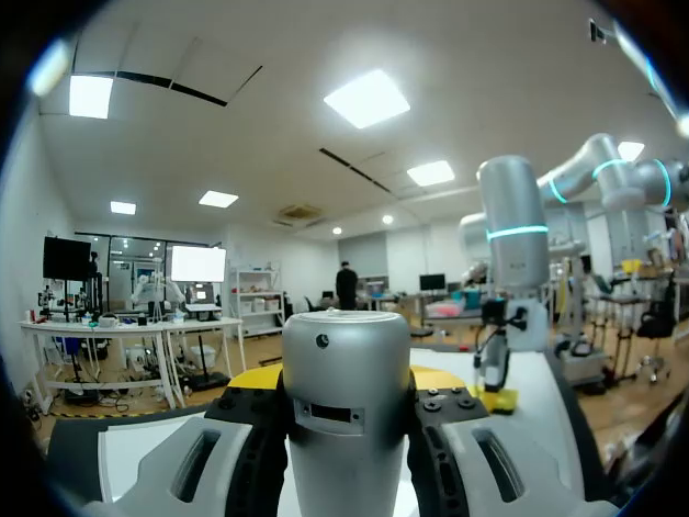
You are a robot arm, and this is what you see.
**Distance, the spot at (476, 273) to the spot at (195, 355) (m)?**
around 3.22 m

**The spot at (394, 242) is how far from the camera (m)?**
around 5.80 m

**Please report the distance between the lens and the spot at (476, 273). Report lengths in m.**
around 1.60 m

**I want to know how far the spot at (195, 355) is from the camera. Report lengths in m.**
around 2.34 m

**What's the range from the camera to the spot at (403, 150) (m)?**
around 2.66 m

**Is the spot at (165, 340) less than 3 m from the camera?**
yep

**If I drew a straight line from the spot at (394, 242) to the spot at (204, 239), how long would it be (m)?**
around 4.89 m

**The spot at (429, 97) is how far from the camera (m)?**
around 1.69 m

